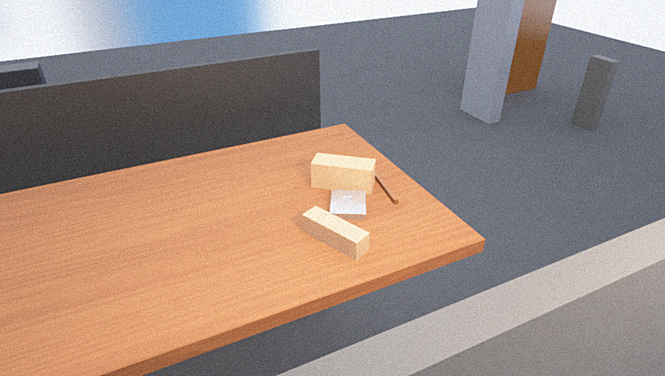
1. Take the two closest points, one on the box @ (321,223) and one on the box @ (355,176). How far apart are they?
10.9 centimetres.
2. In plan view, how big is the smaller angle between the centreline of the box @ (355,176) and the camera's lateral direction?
14°.
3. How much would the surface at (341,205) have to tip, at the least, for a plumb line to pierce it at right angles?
0°.
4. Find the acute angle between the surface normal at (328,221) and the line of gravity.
0°.
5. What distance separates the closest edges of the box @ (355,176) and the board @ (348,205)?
0.6 centimetres.
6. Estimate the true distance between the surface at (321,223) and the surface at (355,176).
15.9 centimetres.
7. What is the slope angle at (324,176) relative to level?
90°.
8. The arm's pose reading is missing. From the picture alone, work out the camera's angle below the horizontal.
32°.
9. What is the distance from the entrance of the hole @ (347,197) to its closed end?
0.5 centimetres.
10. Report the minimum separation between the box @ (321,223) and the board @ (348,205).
2.4 centimetres.
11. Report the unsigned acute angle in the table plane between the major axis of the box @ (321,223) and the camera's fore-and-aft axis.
49°.
